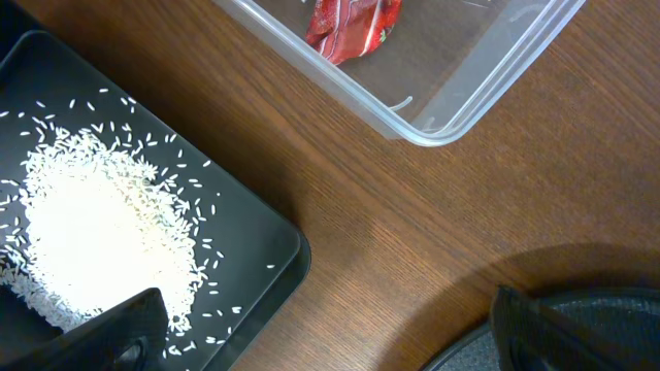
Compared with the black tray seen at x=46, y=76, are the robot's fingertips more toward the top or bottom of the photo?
bottom

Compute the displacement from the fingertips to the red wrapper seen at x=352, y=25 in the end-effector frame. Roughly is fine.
right 14 mm; up 71 mm; forward 169 mm

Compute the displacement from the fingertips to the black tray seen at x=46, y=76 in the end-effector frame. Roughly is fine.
left 202 mm; up 39 mm; forward 175 mm

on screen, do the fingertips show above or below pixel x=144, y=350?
above

